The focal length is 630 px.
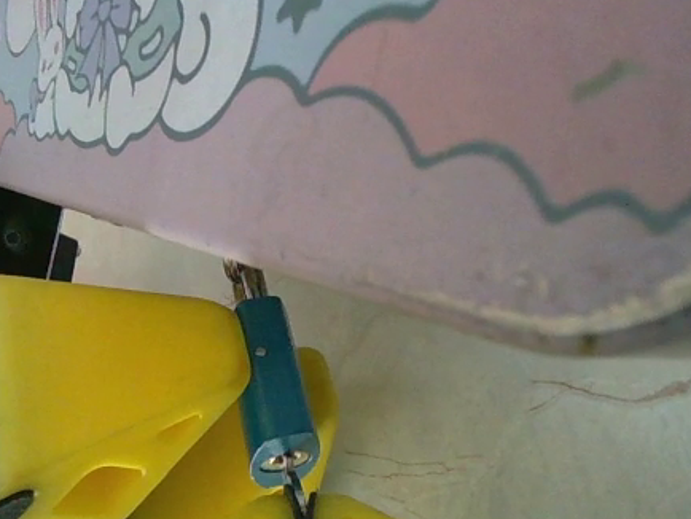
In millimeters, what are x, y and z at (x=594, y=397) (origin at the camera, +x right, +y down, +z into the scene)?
(41, 23, 106)

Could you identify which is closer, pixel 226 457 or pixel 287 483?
pixel 287 483

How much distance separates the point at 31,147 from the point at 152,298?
1.73 inches

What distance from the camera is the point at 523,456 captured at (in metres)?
0.115

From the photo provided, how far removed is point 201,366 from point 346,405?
0.066 metres

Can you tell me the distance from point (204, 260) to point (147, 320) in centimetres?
11.6

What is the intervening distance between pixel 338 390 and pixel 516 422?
0.049m

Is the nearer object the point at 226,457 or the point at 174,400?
the point at 174,400

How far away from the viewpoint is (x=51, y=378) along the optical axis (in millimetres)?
82

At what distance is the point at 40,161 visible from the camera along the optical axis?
0.110 metres

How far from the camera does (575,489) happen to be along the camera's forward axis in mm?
107

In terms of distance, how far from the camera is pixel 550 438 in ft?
0.365

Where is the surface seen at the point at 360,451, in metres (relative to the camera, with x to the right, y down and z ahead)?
(0.003, 0.045, 0.144)

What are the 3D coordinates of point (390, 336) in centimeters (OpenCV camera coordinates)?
(1.0, 1.7, 14.1)

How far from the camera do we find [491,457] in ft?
0.391

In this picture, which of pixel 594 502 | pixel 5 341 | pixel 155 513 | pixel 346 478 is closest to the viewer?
pixel 5 341

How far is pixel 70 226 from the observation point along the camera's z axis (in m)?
0.310

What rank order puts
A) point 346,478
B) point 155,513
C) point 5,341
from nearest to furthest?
point 5,341 < point 155,513 < point 346,478

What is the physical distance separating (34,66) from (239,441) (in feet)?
0.267

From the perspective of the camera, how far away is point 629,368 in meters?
0.103

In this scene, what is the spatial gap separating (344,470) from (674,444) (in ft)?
0.244

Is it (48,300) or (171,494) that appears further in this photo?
(171,494)

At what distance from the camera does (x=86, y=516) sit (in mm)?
86
